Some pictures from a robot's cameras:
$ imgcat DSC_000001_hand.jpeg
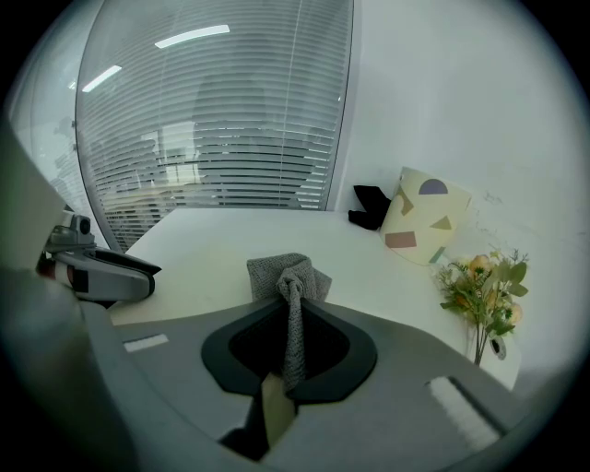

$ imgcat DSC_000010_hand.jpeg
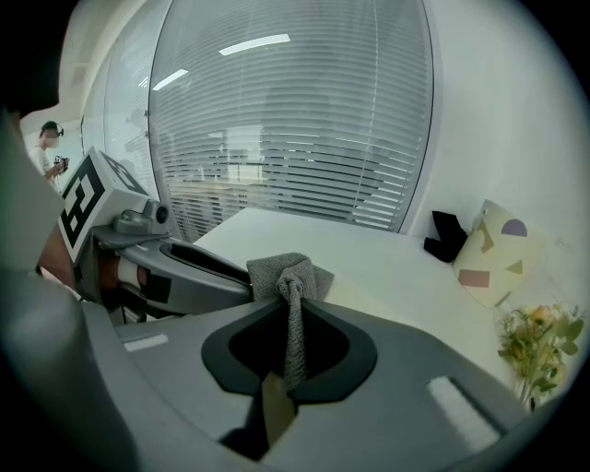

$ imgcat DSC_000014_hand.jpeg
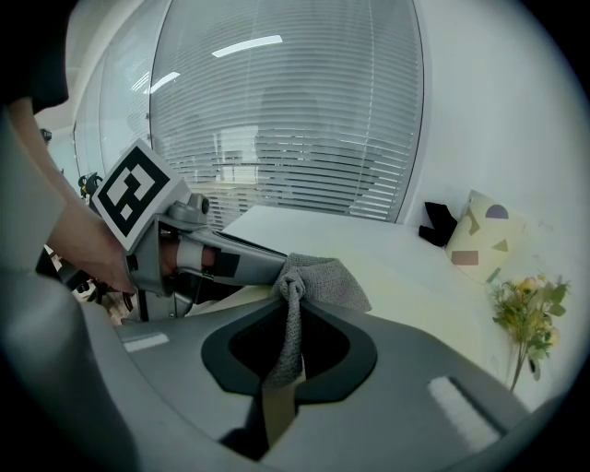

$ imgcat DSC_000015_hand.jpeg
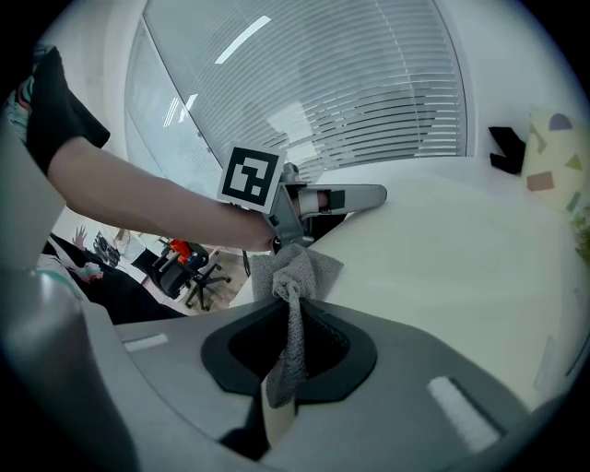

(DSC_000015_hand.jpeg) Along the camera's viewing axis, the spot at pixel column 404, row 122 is twenty-nine centimetres out.
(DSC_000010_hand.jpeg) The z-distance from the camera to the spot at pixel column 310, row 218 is forty-one centimetres.
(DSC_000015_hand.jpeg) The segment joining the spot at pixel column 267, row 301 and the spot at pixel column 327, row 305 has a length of four centimetres.
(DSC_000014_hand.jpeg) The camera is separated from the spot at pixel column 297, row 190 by forty-eight centimetres.
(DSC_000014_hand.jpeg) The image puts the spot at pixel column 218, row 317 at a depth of seven centimetres.
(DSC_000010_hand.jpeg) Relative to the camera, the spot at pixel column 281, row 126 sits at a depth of thirty-five centimetres.
